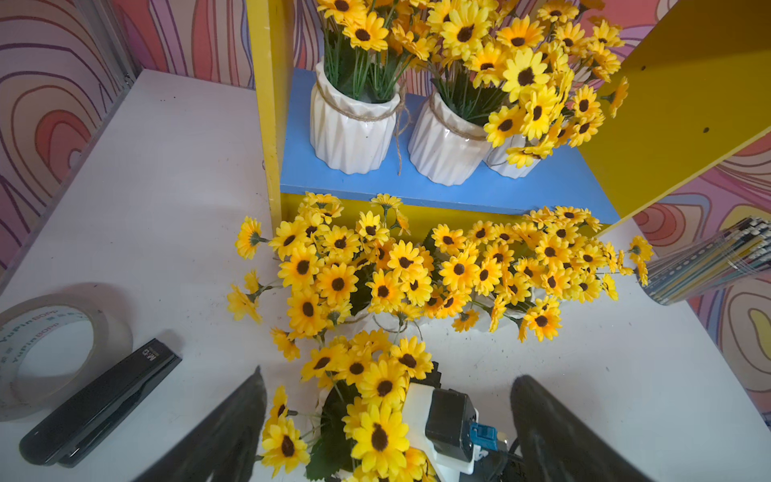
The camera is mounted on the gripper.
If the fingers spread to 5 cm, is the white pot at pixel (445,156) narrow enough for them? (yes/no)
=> No.
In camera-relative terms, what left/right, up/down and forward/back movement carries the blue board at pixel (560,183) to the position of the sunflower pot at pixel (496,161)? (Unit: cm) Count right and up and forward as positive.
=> (-12.1, 1.7, -5.5)
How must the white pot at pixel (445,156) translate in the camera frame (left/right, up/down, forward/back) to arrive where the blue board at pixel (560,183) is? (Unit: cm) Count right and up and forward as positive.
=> (20.0, -0.8, 11.0)
